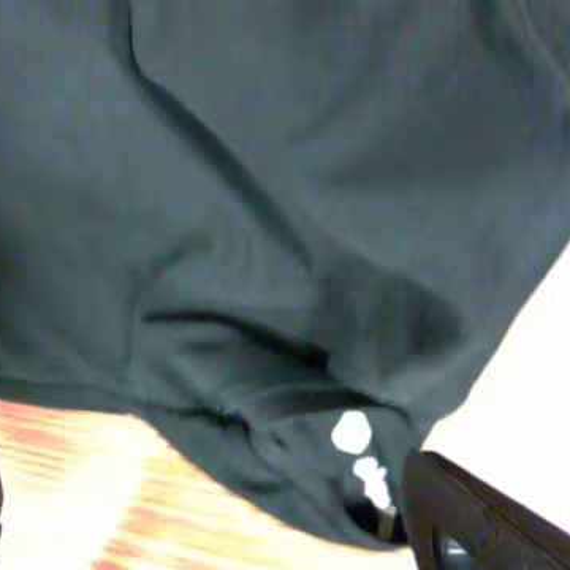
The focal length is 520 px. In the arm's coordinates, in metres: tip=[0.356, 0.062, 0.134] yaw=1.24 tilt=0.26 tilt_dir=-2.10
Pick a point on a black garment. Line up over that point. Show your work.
Black garment: pixel (201, 216)
Going straight down, the gripper lands at: (297, 247)
Gap right in the picture ~ -0.044 m
Gap up in the picture ~ 0.010 m
Picture right, in the arm's axes = (cos(yaw), sin(yaw)) = (cos(1.24), sin(1.24)) = (0.325, 0.946)
Picture up, in the arm's axes = (-sin(yaw), cos(yaw)) = (-0.946, 0.325)
Move = gap right * picture right + gap up * picture up = -0.044 * (0.325, 0.946) + 0.010 * (-0.946, 0.325) = (-0.024, -0.038) m
Target = tip + move = (0.356, 0.062) + (-0.024, -0.038) = (0.332, 0.024) m
Length of the move = sqrt((-0.024)**2 + (-0.038)**2) = 0.045 m
Already lined up (within 0.02 m)? 0.045 >= 0.02, so no
